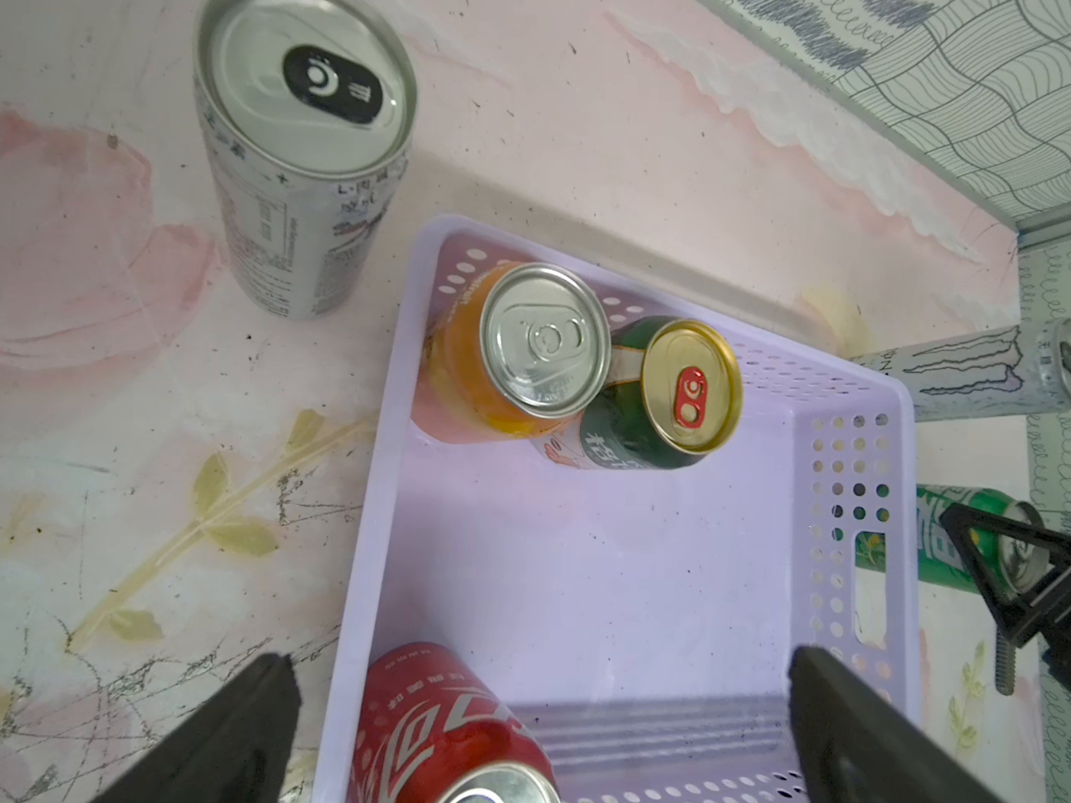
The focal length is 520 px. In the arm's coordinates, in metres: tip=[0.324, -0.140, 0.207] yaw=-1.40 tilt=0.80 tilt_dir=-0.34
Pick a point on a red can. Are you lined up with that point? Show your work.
Red can: at (451, 769)
Spot straight below the gripper: (373, 570)
Offset right in the picture ≈ 0.008 m
Offset up in the picture ≈ -0.046 m
Picture right, in the arm's axes = (cos(yaw), sin(yaw)) = (cos(-1.40), sin(-1.40)) = (0.170, -0.985)
Picture up, in the arm's axes = (-sin(yaw), cos(yaw)) = (0.985, 0.170)
Move = offset right * picture right + offset up * picture up = 0.008 * (0.170, -0.985) + (-0.046) * (0.985, 0.170) = (-0.044, -0.016) m
Target = tip + move = (0.324, -0.140) + (-0.044, -0.016) = (0.280, -0.156) m
Distance to move = sqrt((-0.044)^2 + (-0.016)^2) = 0.047 m
Lined up (within 0.02 m)? 0.047 >= 0.02, so no
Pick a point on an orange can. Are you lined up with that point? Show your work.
Orange can: at (517, 350)
Spot straight below the gripper: (373, 570)
Offset right in the picture ≈ 0.026 m
Offset up in the picture ≈ 0.081 m
Picture right, in the arm's axes = (cos(yaw), sin(yaw)) = (cos(-1.40), sin(-1.40)) = (0.170, -0.985)
Picture up, in the arm's axes = (-sin(yaw), cos(yaw)) = (0.985, 0.170)
Move = offset right * picture right + offset up * picture up = 0.026 * (0.170, -0.985) + 0.081 * (0.985, 0.170) = (0.084, -0.012) m
Target = tip + move = (0.324, -0.140) + (0.084, -0.012) = (0.408, -0.152) m
Distance to move = sqrt(0.084^2 + (-0.012)^2) = 0.085 m
Lined up (within 0.02 m)? 0.085 >= 0.02, so no
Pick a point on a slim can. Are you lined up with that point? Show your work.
Slim can: at (1013, 370)
Spot straight below the gripper: (373, 570)
Offset right in the picture ≈ 0.372 m
Offset up in the picture ≈ 0.107 m
Picture right, in the arm's axes = (cos(yaw), sin(yaw)) = (cos(-1.40), sin(-1.40)) = (0.170, -0.985)
Picture up, in the arm's axes = (-sin(yaw), cos(yaw)) = (0.985, 0.170)
Move = offset right * picture right + offset up * picture up = 0.372 * (0.170, -0.985) + 0.107 * (0.985, 0.170) = (0.169, -0.348) m
Target = tip + move = (0.324, -0.140) + (0.169, -0.348) = (0.493, -0.488) m
Distance to move = sqrt(0.169^2 + (-0.348)^2) = 0.387 m
Lined up (within 0.02 m)? 0.387 >= 0.02, so no
